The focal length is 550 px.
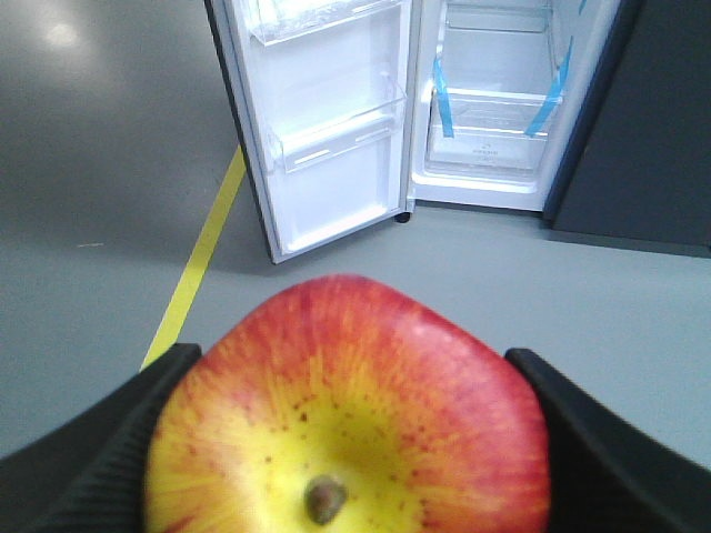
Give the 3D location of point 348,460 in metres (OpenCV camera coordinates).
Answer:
(-0.001, 0.034, 0.088)

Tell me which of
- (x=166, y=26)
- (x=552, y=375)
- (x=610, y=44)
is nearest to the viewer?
(x=552, y=375)

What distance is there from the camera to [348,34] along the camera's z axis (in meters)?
0.988

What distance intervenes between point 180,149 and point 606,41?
1.237 m

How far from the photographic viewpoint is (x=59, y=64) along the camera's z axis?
206.9 cm

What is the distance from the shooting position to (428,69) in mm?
1232

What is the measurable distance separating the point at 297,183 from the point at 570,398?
1.132 metres

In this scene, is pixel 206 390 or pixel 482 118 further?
pixel 482 118

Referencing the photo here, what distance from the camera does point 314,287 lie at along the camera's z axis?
0.345 feet

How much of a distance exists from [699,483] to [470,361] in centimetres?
3.5

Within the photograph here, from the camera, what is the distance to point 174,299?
1.392 m

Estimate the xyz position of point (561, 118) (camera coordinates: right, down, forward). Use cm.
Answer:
(47.7, -30.3, 126.9)

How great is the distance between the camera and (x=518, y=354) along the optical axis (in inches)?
4.33

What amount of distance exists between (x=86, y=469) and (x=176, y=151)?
5.835 ft

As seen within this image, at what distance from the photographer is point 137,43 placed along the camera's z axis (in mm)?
2133

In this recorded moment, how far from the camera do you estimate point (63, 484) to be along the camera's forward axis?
70mm

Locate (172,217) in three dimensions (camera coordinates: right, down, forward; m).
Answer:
(-0.515, -0.093, 1.566)

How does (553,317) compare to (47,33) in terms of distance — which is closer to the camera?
(553,317)

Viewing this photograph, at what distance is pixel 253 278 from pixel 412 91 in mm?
619

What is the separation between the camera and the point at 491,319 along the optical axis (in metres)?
1.320

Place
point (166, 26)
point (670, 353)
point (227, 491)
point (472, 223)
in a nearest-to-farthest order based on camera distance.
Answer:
1. point (227, 491)
2. point (670, 353)
3. point (472, 223)
4. point (166, 26)

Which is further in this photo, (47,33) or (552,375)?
(47,33)

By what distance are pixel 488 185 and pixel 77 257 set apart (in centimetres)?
112.3
